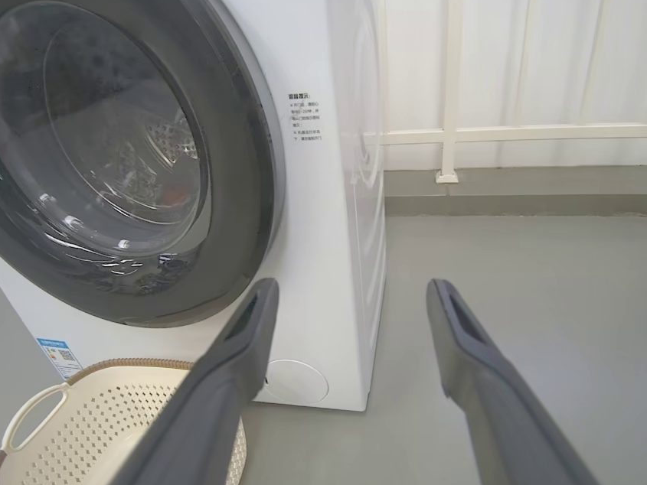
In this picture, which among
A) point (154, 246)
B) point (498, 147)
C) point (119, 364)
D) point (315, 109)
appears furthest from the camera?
point (498, 147)

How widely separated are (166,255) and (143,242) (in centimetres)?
4.6

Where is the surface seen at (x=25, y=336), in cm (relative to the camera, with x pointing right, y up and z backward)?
(-69.4, -22.1, -89.1)

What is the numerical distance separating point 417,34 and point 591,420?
1016mm

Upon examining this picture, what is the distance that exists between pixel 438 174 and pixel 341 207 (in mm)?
867

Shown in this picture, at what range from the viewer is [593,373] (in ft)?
1.973

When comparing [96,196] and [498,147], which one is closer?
[96,196]

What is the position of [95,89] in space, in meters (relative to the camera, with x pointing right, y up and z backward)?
(-0.262, 0.176, -0.428)

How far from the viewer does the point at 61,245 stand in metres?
0.509

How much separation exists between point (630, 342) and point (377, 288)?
46.6 cm

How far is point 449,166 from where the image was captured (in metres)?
1.147

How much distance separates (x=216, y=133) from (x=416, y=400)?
0.509m

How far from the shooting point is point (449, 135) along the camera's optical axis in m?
1.106

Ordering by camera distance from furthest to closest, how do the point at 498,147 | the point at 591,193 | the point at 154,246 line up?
the point at 498,147 > the point at 591,193 > the point at 154,246

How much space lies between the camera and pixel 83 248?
0.510 m

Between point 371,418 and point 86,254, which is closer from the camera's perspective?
point 86,254

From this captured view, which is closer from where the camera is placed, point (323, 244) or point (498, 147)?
point (323, 244)

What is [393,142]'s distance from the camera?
3.739 feet

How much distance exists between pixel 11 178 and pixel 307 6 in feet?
1.489

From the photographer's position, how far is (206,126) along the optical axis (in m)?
0.375

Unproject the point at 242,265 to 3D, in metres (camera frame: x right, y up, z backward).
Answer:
(-0.091, -0.026, -0.432)

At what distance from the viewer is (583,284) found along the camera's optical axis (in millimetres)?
796

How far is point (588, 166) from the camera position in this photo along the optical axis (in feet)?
3.902
